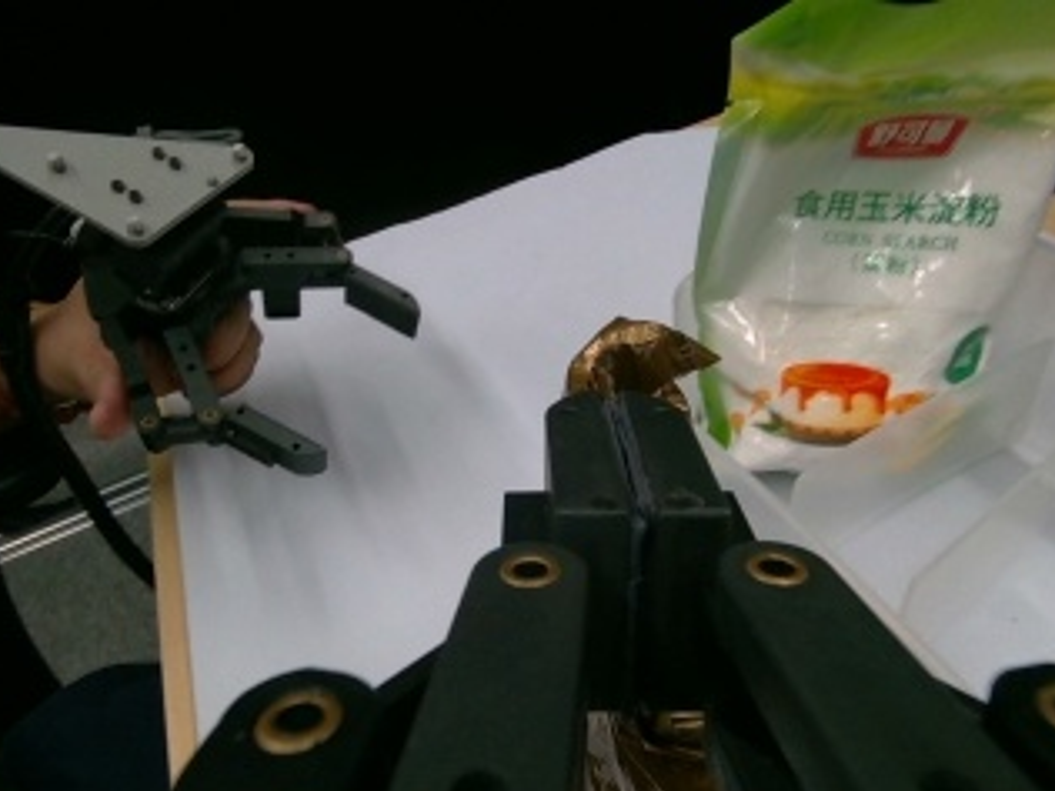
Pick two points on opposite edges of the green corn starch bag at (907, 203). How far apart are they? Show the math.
True size: about 12.2 cm
Opposite edges: (729, 106), (1019, 264)
Apparent size = sqrt((1019 - 729)^2 + (264 - 106)^2) = 330 px
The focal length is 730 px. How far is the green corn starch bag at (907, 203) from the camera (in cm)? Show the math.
Depth = focal length * true size / apparent size = 730 * 12.2 / 330 = 27.0 cm
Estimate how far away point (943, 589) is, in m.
0.236
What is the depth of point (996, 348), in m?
0.301
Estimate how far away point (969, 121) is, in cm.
25.0
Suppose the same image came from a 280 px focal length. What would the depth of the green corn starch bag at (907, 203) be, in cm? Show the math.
Depth = focal length * true size / apparent size = 280 * 12.2 / 330 = 10.4 cm
